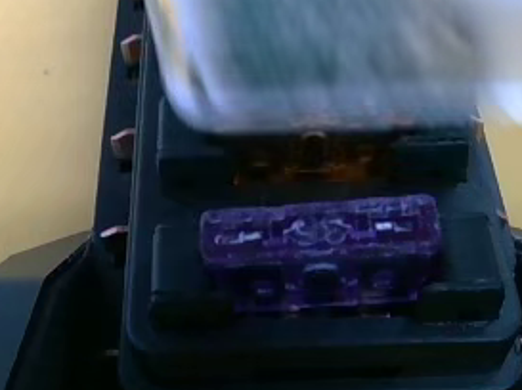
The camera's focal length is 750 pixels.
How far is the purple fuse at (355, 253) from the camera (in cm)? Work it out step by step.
True size ≈ 2.1 cm
Edges: (206, 263), (439, 248)
Size in the image = √((439 − 206)² + (263 − 248)²) = 233 px
Depth = focal length × true size / size in the image = 750 × 2.1 / 233 = 6.8 cm
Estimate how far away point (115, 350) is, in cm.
8.4
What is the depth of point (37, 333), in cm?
6.8
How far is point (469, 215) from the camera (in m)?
0.07
